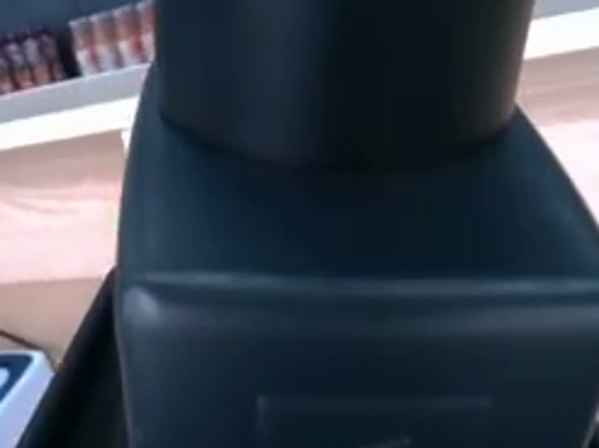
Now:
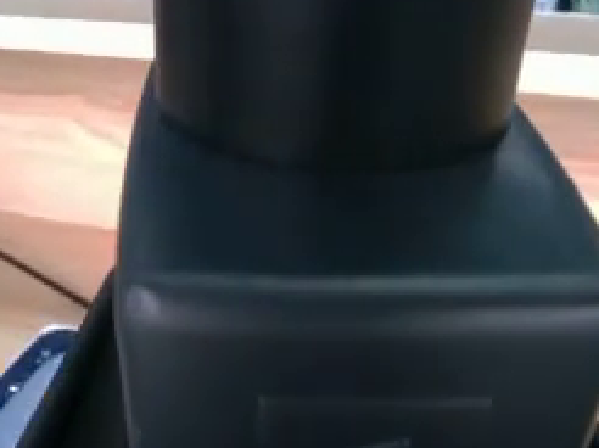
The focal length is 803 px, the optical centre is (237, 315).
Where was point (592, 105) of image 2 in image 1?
hidden
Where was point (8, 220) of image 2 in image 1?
out of view
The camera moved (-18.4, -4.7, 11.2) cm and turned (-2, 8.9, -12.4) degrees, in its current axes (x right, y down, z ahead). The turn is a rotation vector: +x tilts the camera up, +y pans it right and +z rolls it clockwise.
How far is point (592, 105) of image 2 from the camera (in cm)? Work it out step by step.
In image 1: hidden, so can't triangulate
Depth ≈ 44.9 cm
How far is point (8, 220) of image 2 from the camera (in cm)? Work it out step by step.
In image 1: out of view, so can't triangulate
Depth ≈ 66.1 cm
